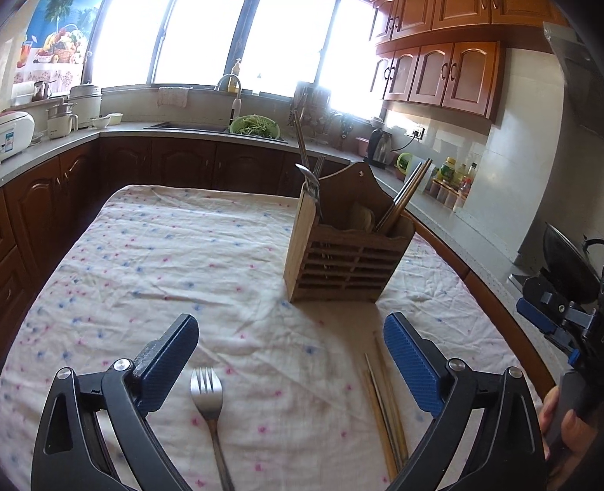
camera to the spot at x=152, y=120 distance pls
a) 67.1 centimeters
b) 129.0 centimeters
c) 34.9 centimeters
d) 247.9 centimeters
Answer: b)
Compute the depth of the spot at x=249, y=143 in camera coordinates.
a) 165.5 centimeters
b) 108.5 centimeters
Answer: b)
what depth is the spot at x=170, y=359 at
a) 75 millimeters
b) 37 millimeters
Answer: a)
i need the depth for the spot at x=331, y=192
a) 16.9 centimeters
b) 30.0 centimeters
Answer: b)
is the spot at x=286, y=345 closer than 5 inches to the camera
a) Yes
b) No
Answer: b)
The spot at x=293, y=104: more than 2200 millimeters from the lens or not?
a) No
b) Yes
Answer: a)
